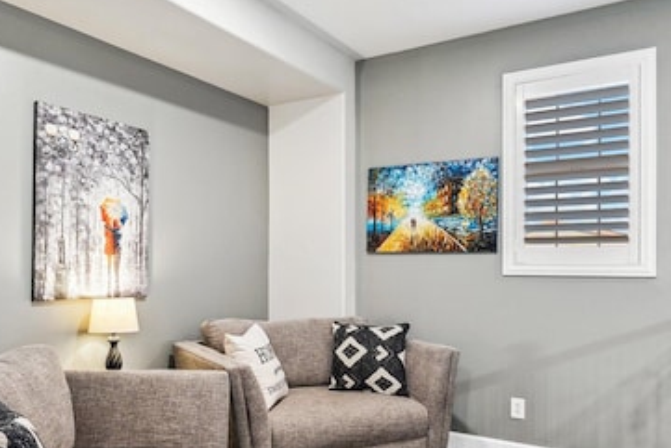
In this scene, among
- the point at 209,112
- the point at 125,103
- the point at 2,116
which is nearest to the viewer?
the point at 2,116

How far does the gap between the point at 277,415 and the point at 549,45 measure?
2551mm

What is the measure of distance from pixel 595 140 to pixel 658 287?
840 millimetres

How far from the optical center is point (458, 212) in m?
3.75

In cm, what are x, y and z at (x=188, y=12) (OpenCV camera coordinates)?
(-67, -96, 271)

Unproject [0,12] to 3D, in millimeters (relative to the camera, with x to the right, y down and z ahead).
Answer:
(-1446, -911, 2503)

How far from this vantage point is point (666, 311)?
3.17m

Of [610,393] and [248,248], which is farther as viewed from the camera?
[248,248]

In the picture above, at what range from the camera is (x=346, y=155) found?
157 inches

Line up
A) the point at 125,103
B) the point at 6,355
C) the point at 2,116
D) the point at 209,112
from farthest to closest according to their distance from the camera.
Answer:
the point at 209,112 → the point at 125,103 → the point at 2,116 → the point at 6,355

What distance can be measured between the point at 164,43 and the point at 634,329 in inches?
113

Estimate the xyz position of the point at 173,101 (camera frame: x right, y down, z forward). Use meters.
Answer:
(-0.95, -0.71, 3.43)

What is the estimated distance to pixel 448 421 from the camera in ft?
10.3

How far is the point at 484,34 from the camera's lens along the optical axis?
3.75 metres

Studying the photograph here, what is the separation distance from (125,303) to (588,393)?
2.52m

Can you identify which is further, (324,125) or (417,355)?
(324,125)

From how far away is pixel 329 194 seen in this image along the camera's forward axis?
397 centimetres

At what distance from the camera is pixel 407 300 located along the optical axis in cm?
389

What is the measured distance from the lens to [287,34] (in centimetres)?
341

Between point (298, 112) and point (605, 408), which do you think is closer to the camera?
point (605, 408)

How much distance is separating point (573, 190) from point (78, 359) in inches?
109

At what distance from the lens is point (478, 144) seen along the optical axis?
12.2 ft

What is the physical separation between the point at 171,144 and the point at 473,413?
2424 mm
